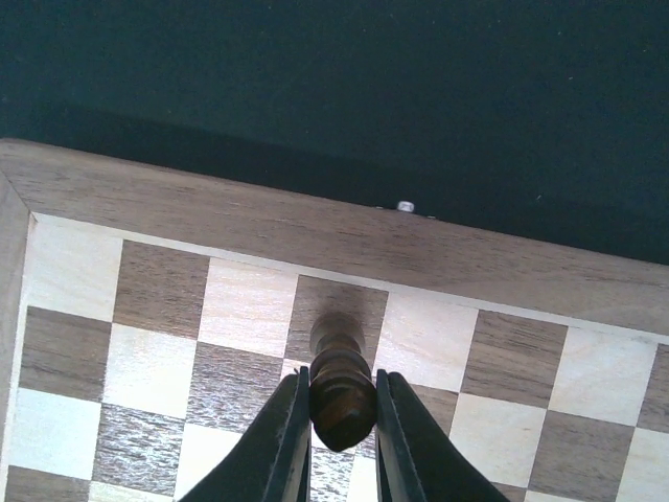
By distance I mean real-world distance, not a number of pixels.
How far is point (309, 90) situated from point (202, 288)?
0.273 ft

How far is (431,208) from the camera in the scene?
0.157 meters

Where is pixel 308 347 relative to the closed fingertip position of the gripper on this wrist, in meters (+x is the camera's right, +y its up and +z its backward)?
(-0.010, 0.001, -0.044)

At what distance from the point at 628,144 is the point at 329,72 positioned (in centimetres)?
11.6

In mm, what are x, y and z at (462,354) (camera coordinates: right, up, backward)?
(45, -34, -138)

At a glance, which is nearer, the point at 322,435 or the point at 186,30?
the point at 322,435

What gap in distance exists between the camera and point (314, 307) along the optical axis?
0.138 meters

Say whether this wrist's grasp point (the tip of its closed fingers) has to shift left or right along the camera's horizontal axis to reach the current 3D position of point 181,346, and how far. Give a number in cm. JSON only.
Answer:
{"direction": "left", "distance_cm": 5.4}

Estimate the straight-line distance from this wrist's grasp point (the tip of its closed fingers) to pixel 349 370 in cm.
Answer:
0.9

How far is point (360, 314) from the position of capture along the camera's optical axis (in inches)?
5.43

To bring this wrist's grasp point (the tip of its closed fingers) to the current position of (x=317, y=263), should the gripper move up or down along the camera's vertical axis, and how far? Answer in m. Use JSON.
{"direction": "up", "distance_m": 0.030}

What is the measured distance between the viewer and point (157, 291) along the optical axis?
0.140 meters

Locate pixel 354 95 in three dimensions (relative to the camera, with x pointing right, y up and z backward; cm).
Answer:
(0.9, 5.9, -15.4)

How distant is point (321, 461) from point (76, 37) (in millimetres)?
183

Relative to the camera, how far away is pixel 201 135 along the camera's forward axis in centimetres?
15.8

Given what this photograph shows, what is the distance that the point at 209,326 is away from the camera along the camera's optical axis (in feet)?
0.460

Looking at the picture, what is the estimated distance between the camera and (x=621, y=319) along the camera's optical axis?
13.5 cm

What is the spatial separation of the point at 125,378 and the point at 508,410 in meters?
0.133

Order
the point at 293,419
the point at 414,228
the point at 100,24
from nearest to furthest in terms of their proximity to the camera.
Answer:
the point at 293,419
the point at 414,228
the point at 100,24

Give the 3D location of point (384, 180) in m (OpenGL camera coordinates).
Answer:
(0.021, 0.028, -0.157)

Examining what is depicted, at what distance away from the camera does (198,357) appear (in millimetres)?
141

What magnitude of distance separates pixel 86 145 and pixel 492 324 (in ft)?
0.546

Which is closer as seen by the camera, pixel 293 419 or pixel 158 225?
pixel 293 419

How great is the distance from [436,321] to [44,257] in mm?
136

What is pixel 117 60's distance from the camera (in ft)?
0.513

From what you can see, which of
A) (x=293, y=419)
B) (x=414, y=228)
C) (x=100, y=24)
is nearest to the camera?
(x=293, y=419)

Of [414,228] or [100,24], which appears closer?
[414,228]
